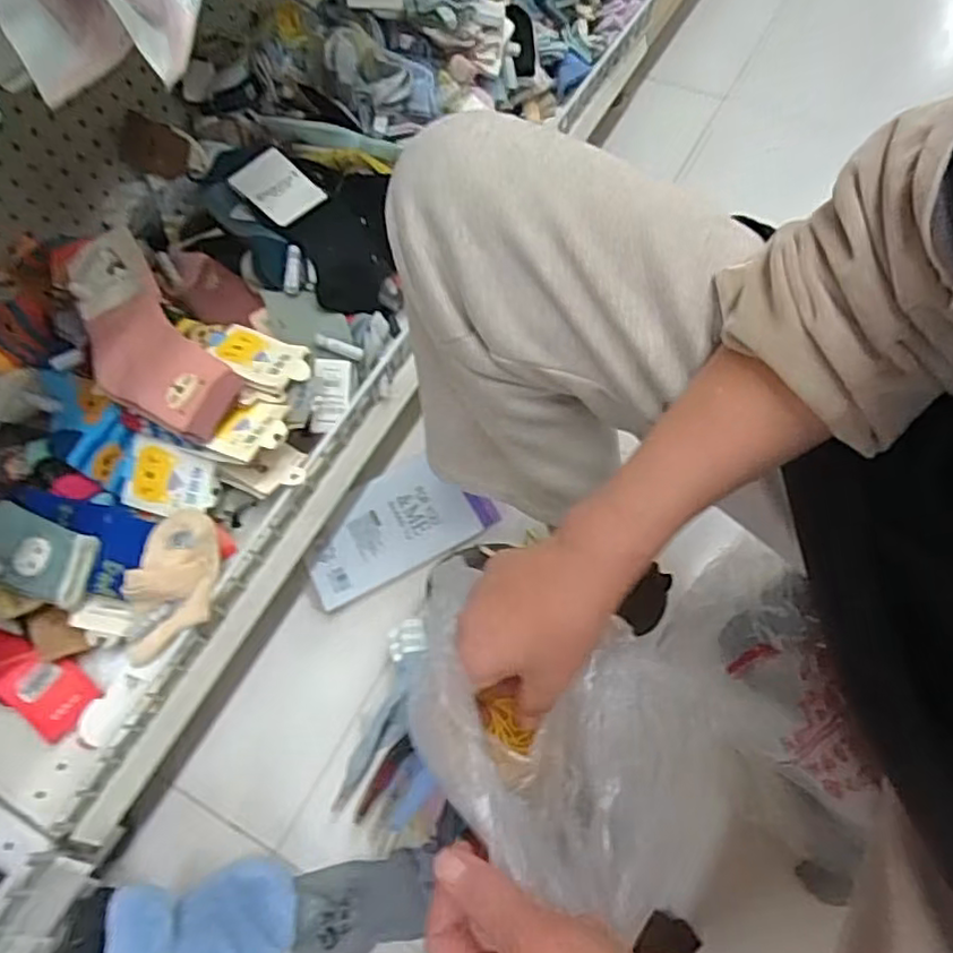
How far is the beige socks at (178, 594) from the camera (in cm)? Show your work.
Opposite edges: (190, 508), (143, 666)
Physical size ≈ 14.4 cm
Size in the image = √((190 − 143)² + (666 − 508)²) = 165 px
Focal length ≈ 720 px
Distance from the camera = focal length × physical size ÷ size in the image = 720 × 14.4 ÷ 165 = 62.8 cm
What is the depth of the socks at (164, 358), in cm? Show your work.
Opposite edges: (86, 321), (208, 442)
Physical size ≈ 14.9 cm
Size in the image = √((208 − 86)² + (442 − 321)²) = 172 px
Distance from the camera = focal length × physical size ÷ size in the image = 720 × 14.9 ÷ 172 = 62.4 cm
